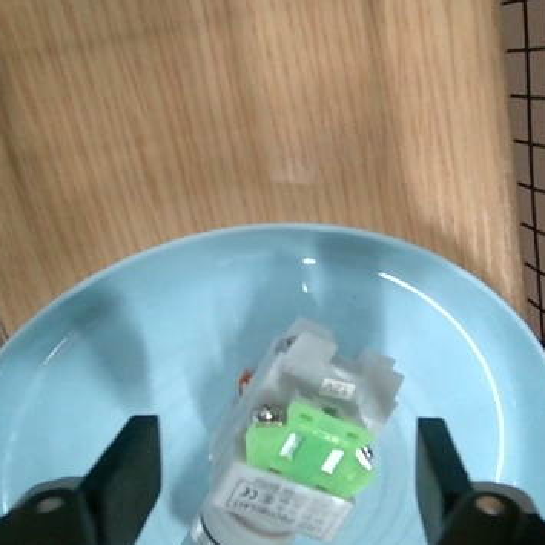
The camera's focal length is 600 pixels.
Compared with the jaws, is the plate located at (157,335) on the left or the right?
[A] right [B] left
B
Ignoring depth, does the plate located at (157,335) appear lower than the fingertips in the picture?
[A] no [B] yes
A
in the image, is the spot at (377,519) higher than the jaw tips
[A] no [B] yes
A
